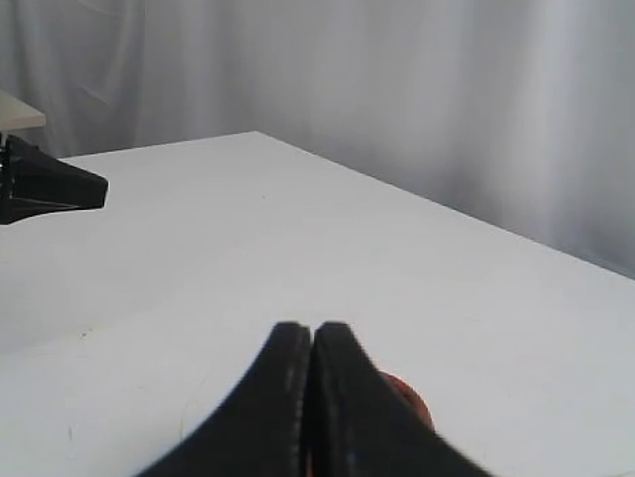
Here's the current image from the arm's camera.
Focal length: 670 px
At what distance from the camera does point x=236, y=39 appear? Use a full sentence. Point x=236, y=39 sits 1.370 m from the camera.
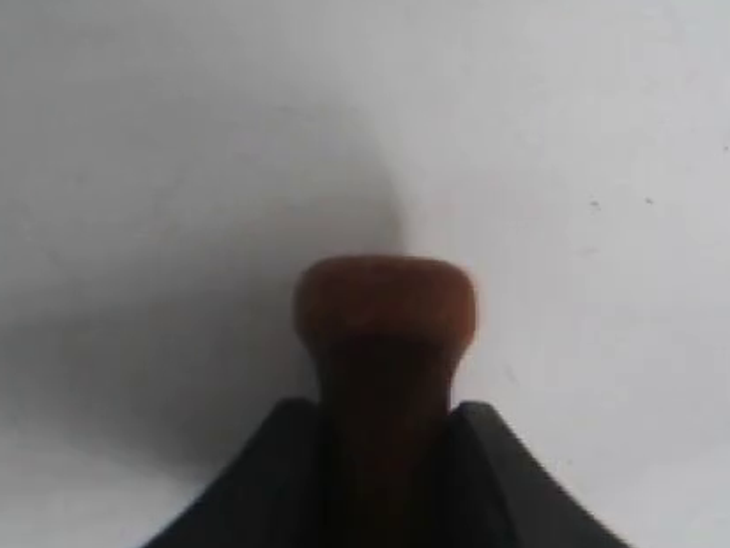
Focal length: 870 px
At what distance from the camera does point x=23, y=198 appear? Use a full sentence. Point x=23, y=198 sits 0.118 m from the camera.
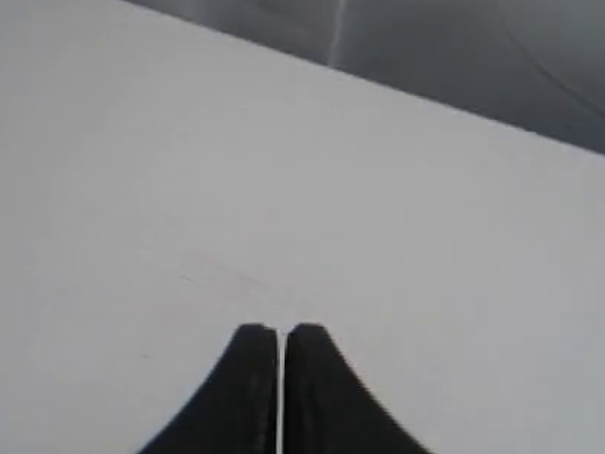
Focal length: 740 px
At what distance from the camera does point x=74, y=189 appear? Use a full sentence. Point x=74, y=189 sits 0.510 m from the camera.
